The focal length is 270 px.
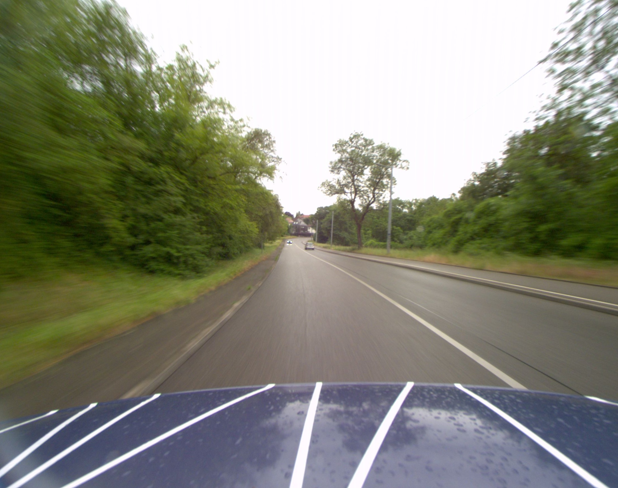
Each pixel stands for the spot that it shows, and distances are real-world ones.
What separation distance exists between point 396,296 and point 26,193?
10.5 m

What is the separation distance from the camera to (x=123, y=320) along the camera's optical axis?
15.4ft

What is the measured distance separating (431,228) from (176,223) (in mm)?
24858

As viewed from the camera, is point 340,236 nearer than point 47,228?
No

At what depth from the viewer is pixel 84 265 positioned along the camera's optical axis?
8767 mm

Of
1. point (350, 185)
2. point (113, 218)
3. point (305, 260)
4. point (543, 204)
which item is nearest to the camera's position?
point (113, 218)

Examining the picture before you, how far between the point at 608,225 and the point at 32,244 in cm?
2014

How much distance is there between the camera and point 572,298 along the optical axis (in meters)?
6.38

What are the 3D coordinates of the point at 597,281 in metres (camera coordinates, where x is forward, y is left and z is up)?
(7.97, -8.98, -1.16)

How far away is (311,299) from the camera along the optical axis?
8124 millimetres

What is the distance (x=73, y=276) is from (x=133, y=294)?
1.39m

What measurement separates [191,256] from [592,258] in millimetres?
16410

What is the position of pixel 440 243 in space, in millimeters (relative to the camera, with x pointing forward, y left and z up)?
(22351, -11190, 66)

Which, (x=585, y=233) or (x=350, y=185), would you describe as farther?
(x=350, y=185)

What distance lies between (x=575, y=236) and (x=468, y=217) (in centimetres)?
784

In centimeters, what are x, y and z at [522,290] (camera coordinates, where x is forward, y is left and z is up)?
(741, -609, -133)

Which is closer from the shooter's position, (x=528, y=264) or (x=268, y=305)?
(x=268, y=305)

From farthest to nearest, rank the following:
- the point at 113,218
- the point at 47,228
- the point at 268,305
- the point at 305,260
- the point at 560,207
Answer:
the point at 305,260, the point at 560,207, the point at 113,218, the point at 47,228, the point at 268,305

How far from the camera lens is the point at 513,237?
577 inches

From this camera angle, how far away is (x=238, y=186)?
46.1ft

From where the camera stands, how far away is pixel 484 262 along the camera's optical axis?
13.6 m

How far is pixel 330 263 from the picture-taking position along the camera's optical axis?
820 inches

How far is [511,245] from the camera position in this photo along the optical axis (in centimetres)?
1344
